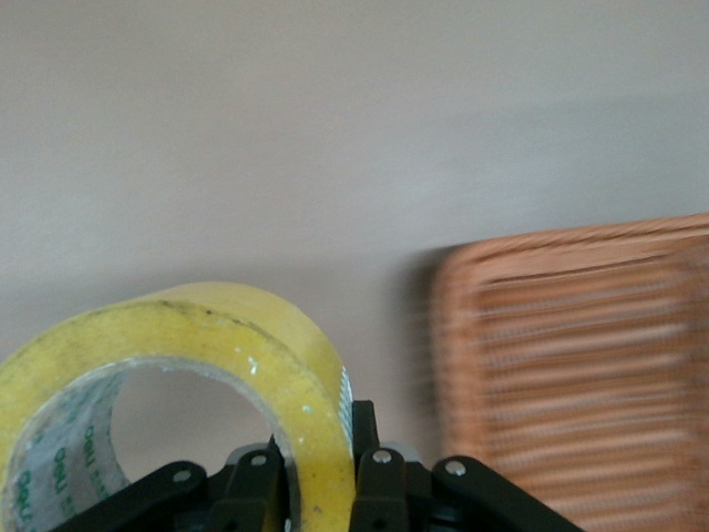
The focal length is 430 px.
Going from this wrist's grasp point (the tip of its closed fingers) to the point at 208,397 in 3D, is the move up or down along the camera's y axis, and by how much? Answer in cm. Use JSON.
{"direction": "down", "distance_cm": 3.7}

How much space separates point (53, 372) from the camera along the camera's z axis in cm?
10.9

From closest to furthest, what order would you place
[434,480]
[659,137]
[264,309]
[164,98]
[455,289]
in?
1. [434,480]
2. [264,309]
3. [455,289]
4. [164,98]
5. [659,137]

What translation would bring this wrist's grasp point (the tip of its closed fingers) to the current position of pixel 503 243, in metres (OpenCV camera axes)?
(0.102, -0.075, 0.104)

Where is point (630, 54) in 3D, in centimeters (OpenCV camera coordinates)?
(20.9, -16.3, 32.4)

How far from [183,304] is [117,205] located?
240mm

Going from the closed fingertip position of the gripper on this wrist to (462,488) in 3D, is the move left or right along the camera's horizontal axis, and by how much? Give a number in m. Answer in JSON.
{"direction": "right", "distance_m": 0.036}

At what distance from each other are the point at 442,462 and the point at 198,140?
27.6 centimetres

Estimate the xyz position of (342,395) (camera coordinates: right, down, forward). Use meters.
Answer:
(-0.004, 0.040, 0.135)

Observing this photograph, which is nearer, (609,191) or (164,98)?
(164,98)

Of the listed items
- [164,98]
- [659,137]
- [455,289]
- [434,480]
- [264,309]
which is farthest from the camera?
[659,137]

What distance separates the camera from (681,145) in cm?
33.2

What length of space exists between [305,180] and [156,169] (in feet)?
0.348

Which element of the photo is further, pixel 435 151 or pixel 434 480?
pixel 435 151

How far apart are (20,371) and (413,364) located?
0.258 meters

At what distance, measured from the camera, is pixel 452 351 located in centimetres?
27.4

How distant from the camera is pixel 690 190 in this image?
336 millimetres

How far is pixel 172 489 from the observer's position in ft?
0.338

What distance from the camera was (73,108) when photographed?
298 mm

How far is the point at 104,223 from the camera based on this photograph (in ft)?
1.001

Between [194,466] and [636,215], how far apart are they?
14.05 inches

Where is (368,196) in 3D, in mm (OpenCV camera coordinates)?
(8, -52, 317)

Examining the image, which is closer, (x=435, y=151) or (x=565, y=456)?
(x=435, y=151)

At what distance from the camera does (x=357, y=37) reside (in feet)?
1.013

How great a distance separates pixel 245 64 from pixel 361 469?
0.944 feet

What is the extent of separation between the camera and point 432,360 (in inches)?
12.91

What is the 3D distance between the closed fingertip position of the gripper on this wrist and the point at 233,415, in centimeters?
18.4
